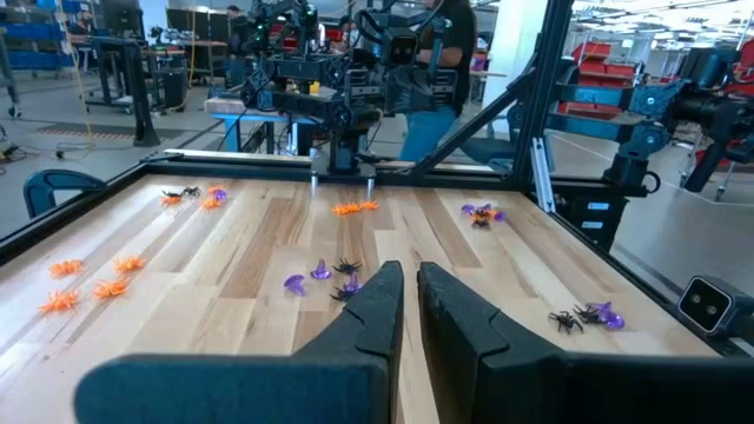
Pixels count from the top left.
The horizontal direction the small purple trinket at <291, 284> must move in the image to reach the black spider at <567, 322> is right.
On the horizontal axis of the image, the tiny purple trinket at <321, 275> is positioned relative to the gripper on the left.
